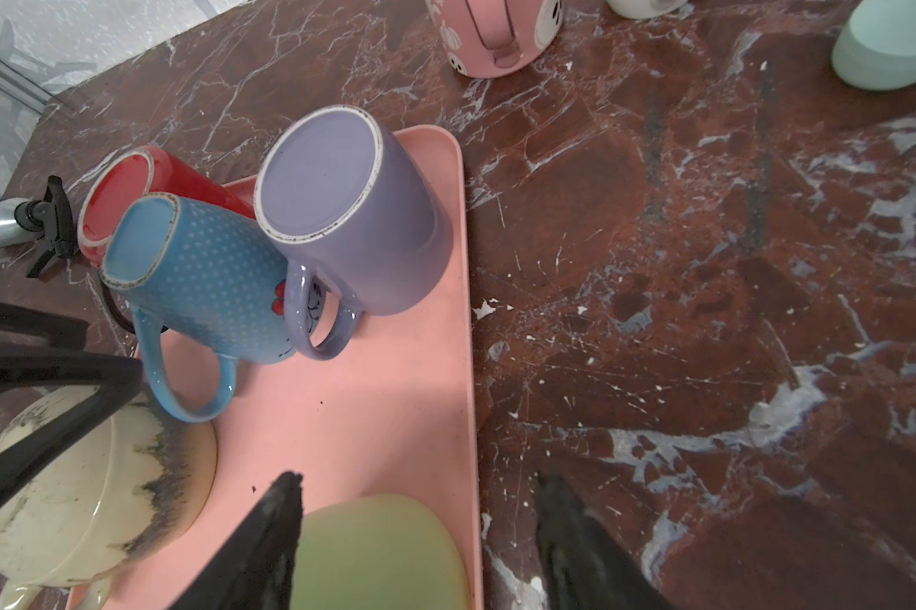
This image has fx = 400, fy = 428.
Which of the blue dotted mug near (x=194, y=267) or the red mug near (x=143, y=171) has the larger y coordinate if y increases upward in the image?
the red mug
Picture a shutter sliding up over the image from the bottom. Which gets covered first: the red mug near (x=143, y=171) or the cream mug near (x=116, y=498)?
the cream mug
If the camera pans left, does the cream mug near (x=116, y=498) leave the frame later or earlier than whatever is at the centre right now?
later
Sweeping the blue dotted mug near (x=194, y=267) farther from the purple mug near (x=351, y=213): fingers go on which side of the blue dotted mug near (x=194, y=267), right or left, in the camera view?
right
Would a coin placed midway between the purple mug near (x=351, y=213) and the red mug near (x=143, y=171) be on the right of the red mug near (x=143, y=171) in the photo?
yes
